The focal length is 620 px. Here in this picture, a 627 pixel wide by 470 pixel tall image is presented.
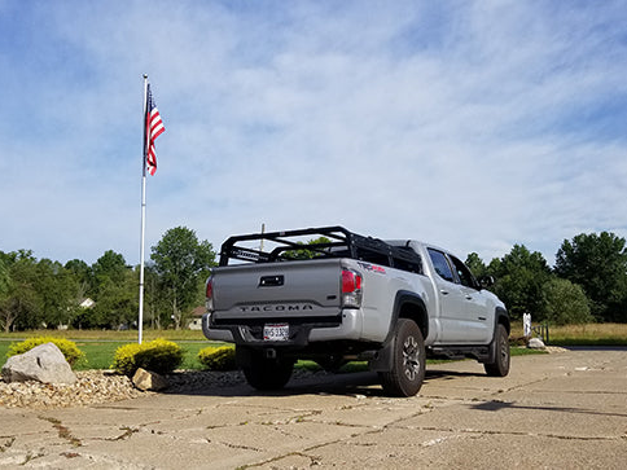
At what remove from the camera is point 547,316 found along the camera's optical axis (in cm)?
7354

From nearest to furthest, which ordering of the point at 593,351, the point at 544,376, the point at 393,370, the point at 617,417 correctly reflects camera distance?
1. the point at 617,417
2. the point at 393,370
3. the point at 544,376
4. the point at 593,351

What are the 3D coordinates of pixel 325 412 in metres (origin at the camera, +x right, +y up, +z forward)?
(0.12, -1.80, 6.32)

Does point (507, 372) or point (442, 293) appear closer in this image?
point (442, 293)

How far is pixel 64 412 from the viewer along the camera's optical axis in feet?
22.0

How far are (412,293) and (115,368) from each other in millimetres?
5027

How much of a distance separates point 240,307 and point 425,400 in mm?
2453

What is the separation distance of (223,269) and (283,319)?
1.06 meters

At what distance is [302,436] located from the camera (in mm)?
4972

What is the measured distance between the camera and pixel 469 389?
8.49 meters

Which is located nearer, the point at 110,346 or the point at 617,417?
the point at 617,417

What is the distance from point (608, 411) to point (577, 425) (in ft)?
3.57

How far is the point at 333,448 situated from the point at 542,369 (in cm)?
903

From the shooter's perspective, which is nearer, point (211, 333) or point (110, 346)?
point (211, 333)

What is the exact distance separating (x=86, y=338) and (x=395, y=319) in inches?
1749

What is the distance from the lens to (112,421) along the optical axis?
234 inches

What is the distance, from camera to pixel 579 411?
617 cm

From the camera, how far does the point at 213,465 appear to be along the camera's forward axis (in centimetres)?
405

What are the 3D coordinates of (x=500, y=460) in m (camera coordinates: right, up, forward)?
(1.21, -1.45, 4.03)

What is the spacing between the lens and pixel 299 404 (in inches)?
274

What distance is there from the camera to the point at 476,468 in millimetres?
3840

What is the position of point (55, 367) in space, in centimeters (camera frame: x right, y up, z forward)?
(-353, -181, 849)

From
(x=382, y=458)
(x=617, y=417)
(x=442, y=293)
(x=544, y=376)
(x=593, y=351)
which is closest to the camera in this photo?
(x=382, y=458)
